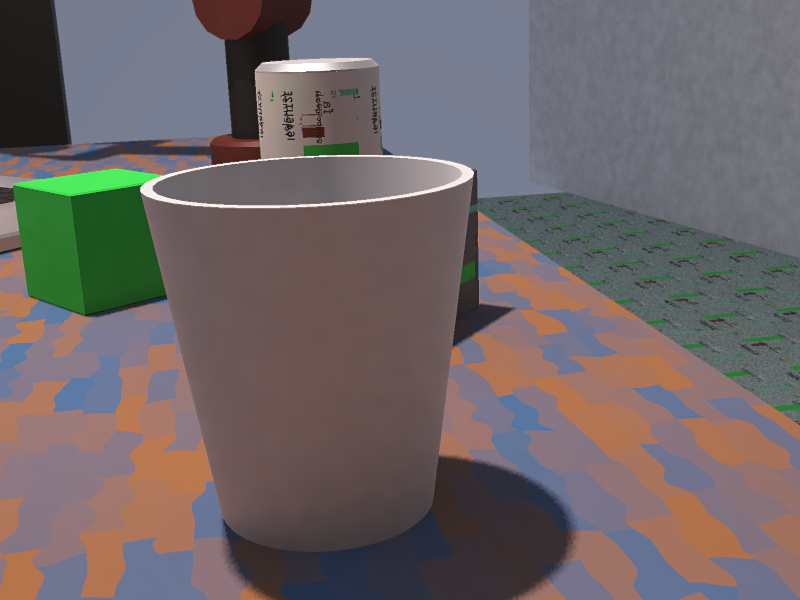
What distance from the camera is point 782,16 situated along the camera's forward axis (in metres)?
3.64

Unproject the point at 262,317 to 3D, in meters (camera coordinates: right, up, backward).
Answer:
(-0.032, -0.004, -0.239)

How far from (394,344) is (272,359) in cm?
3.0

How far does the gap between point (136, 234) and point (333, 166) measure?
22.2 cm

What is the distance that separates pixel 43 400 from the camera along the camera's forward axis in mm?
380

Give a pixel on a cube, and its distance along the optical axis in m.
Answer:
(88, 241), 0.482 m

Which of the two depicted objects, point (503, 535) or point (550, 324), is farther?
point (550, 324)

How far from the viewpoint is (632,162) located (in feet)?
15.23

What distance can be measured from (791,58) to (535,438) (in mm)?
3683

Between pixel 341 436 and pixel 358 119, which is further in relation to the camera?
pixel 358 119

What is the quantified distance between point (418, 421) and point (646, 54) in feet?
14.59

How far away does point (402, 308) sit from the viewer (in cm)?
24.5

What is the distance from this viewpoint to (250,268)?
23.4cm

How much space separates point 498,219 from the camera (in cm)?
461.0

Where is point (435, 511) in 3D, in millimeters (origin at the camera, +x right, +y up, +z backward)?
(10, -59, -284)

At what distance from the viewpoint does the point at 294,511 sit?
0.26 metres

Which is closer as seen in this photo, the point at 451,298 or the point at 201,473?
the point at 451,298

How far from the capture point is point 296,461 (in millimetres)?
254
